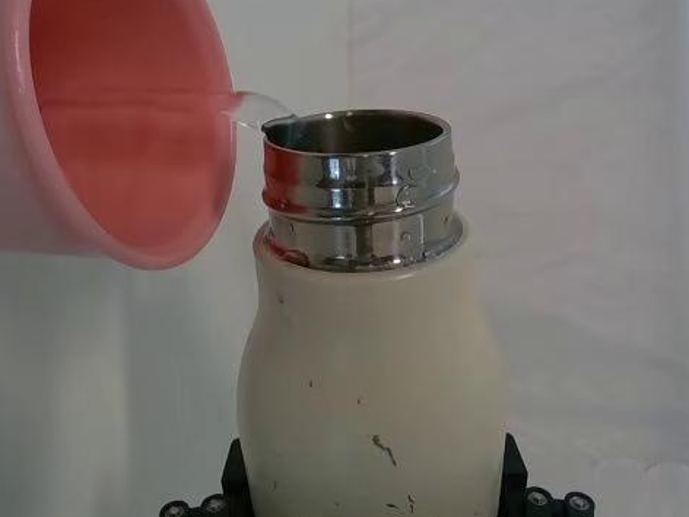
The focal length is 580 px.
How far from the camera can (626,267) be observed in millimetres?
457

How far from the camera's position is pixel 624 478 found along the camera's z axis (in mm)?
441

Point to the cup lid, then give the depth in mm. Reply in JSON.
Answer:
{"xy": [69, 98], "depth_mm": 141}

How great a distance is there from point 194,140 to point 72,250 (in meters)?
0.049

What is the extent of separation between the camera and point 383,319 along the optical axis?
0.116m

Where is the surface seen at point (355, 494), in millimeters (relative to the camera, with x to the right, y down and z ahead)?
(2, 52, 125)

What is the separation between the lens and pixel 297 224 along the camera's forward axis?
0.382ft

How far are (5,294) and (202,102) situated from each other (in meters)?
0.091

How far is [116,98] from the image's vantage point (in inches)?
5.51

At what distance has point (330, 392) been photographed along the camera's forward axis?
121mm

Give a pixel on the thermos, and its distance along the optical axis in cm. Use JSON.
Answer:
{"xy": [372, 421], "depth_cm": 12.1}

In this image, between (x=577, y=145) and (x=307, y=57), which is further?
(x=577, y=145)

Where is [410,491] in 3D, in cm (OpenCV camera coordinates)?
(1.5, 5.1, 12.5)

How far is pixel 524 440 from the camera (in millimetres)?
466

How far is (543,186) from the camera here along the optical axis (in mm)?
483

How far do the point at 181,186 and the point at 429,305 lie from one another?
64 mm

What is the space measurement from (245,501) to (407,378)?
0.062 m

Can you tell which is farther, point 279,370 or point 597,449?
point 597,449

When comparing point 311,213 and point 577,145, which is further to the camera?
point 577,145
